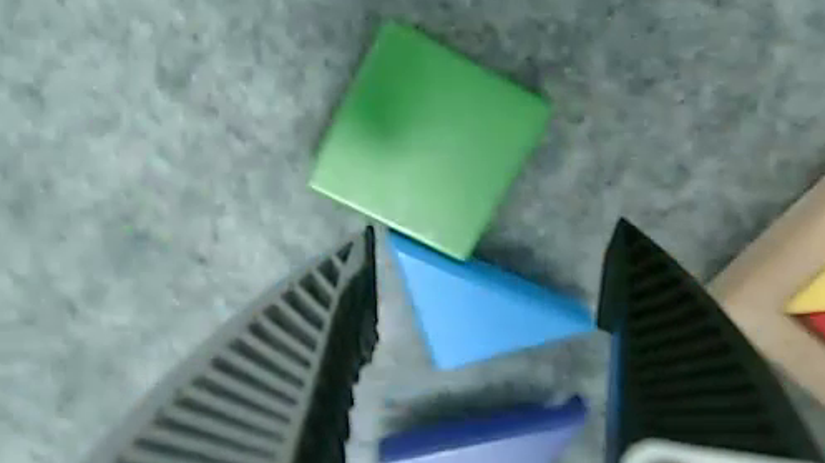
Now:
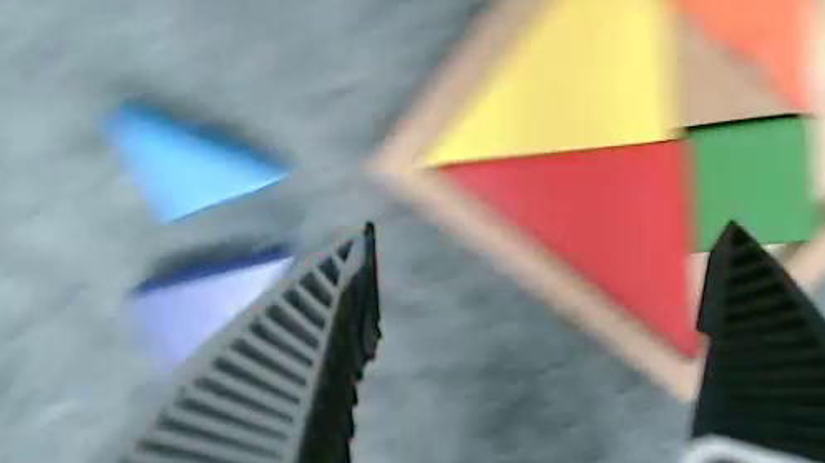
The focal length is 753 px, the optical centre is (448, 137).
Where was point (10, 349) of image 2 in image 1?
out of view
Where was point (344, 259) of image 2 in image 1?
on the gripper
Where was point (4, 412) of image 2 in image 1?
out of view
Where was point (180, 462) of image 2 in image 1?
on the gripper
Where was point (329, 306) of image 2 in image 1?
on the gripper
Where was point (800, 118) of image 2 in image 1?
out of view
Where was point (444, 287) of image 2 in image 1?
out of view
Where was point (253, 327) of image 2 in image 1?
on the gripper
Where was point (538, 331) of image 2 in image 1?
out of view
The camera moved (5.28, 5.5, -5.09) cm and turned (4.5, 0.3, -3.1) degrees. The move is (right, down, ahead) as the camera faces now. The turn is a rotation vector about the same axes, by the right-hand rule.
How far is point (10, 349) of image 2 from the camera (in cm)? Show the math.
In image 1: out of view, so can't triangulate
Depth ≈ 24.3 cm
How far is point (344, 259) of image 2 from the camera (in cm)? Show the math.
In image 1: it moves with the camera, so can't triangulate
Depth ≈ 11.5 cm
